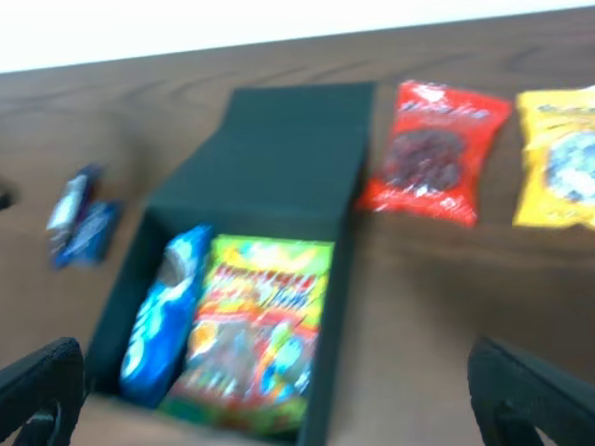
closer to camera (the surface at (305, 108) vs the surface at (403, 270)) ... the surface at (403, 270)
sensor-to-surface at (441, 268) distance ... 14.9in
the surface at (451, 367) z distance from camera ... 13.2in
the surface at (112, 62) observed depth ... 26.6in
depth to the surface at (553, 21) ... 19.7in
